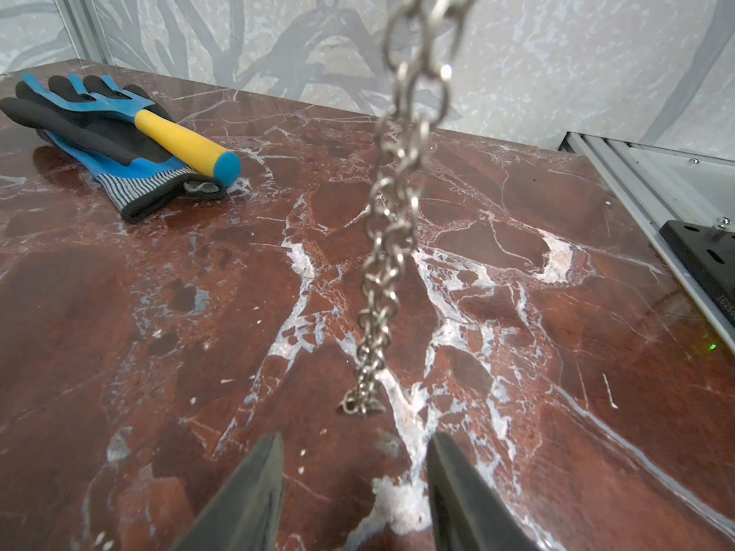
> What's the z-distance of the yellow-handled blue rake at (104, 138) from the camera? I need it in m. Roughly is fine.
0.23 m
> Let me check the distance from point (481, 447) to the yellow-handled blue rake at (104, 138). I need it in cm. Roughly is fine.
32 cm
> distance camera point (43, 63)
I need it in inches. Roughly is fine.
17 in
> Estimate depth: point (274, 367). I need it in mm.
144 mm
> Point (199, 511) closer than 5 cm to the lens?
No
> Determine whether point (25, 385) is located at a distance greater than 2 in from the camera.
Yes
